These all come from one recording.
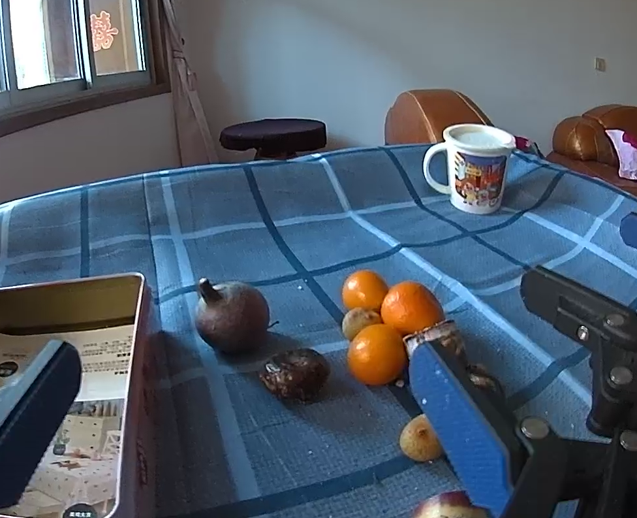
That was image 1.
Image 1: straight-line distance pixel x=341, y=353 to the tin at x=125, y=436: 15.7 centimeters.
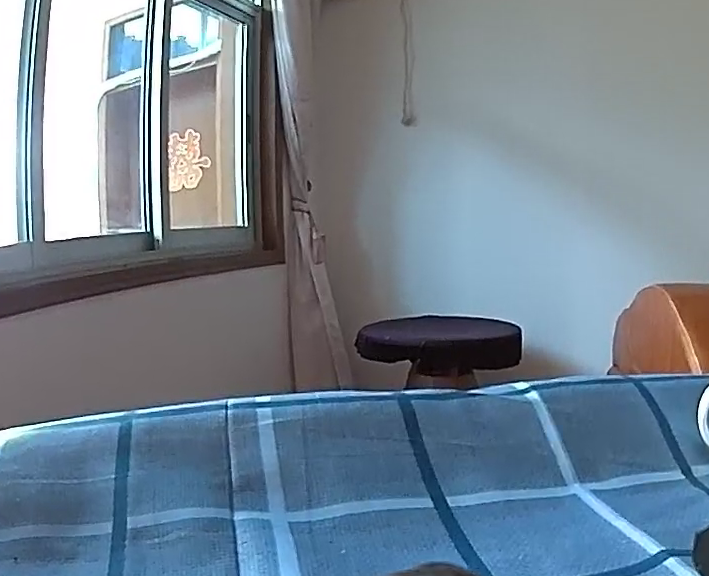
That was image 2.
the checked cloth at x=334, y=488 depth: 37.7 centimeters.
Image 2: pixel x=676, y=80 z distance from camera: 219.8 centimeters.
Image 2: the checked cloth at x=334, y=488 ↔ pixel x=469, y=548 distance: 9.8 centimeters.
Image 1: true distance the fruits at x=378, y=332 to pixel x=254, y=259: 18.3 centimeters.
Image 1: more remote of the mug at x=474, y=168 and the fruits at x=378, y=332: The mug.
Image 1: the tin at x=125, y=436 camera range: 14.3 centimeters.
